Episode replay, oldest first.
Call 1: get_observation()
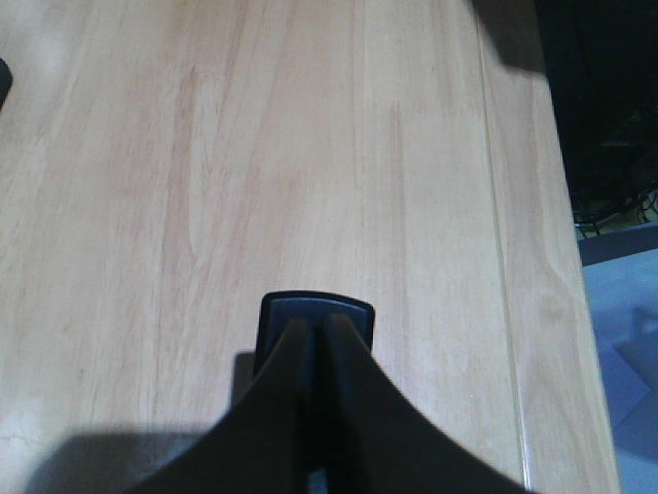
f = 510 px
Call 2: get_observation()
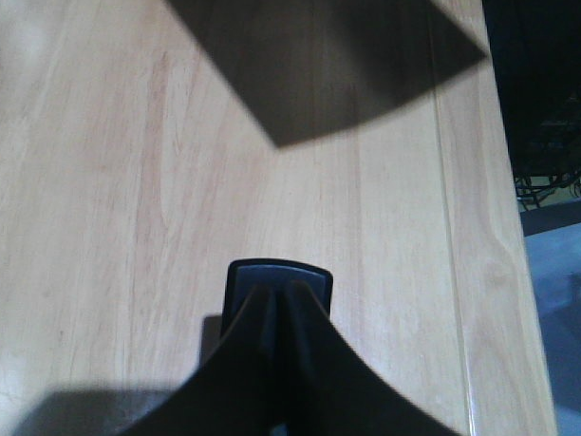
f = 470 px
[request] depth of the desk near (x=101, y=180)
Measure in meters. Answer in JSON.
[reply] {"answer_m": 0.239}
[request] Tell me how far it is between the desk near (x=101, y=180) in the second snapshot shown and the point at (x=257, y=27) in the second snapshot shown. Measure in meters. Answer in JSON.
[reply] {"answer_m": 0.137}
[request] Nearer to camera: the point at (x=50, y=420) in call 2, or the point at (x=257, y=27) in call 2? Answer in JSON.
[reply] {"answer": "point at (x=50, y=420) in call 2"}
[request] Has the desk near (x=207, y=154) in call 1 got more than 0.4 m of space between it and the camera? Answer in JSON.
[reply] {"answer": false}
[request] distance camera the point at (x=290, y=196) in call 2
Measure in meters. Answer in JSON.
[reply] {"answer_m": 0.247}
